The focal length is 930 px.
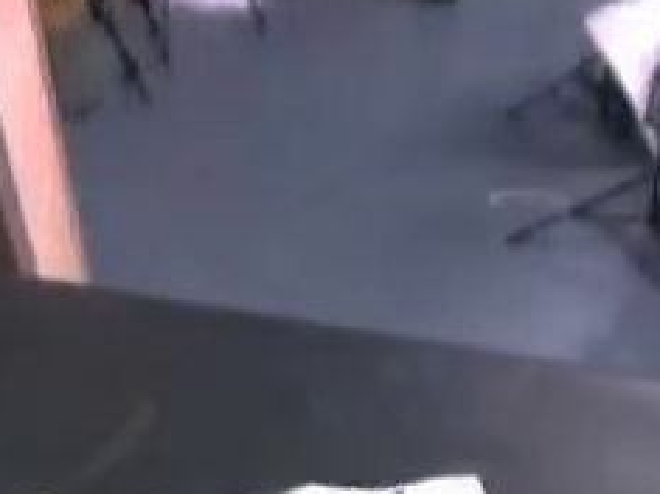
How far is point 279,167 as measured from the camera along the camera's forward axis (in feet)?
9.364

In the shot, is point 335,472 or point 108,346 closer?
point 335,472

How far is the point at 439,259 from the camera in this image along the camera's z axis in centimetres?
230.6

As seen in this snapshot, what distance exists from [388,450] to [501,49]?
3986 millimetres

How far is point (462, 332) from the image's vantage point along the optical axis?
1.981m

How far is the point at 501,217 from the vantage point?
2532 mm

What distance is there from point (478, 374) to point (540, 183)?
7.935 feet

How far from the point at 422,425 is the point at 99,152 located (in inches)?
105.39

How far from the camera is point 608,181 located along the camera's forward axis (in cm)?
278.0

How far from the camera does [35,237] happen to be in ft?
3.756

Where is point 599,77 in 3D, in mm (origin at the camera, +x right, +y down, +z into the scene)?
(1083, -688, 3623)

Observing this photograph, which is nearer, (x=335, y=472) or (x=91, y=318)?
(x=335, y=472)

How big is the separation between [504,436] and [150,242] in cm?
210.2

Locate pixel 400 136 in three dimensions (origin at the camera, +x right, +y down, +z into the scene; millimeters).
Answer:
(244, -367, 3123)

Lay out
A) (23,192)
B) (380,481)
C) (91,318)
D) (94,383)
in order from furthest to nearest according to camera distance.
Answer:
(23,192) → (91,318) → (94,383) → (380,481)

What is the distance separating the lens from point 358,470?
360 mm

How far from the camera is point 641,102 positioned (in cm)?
291.8

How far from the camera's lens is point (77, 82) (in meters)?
3.511

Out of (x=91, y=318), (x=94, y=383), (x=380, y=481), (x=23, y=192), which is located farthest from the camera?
(x=23, y=192)

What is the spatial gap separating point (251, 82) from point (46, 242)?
244.1 centimetres

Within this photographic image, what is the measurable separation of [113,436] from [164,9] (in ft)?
13.541

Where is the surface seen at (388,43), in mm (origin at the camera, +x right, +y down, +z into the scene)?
(278, -900, 4186)

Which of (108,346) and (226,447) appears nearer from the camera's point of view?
(226,447)
